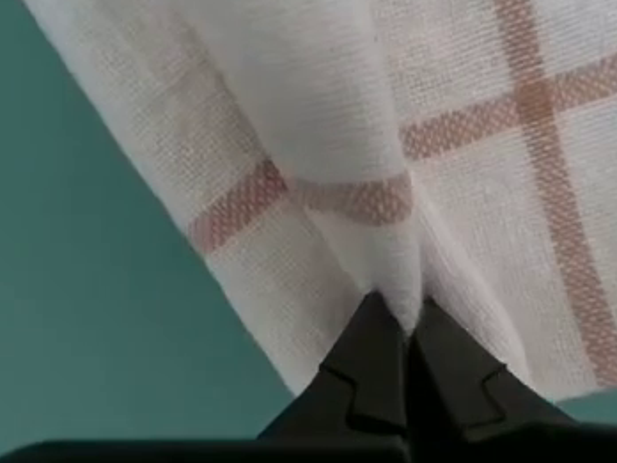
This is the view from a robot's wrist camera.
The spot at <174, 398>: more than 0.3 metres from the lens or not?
No
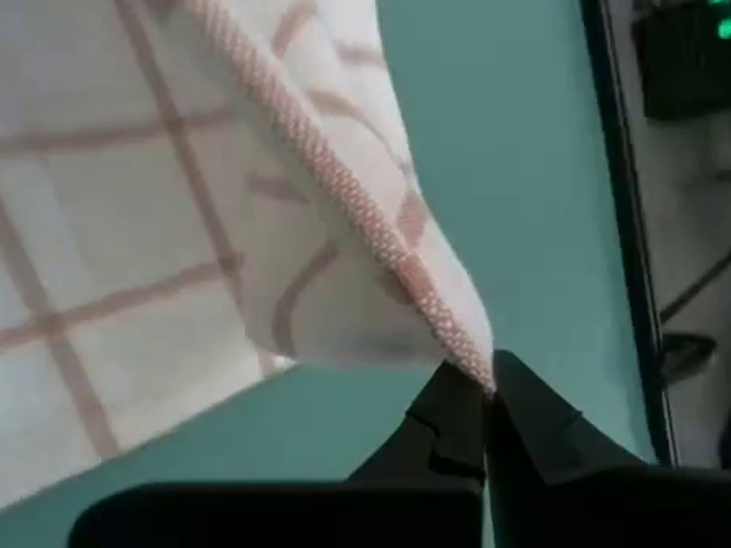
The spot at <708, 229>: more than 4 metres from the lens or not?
No
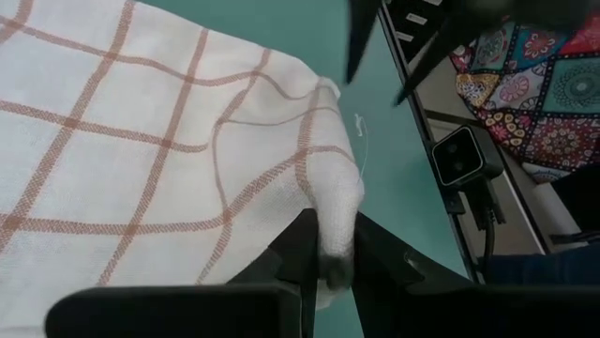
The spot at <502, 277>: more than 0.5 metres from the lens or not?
No
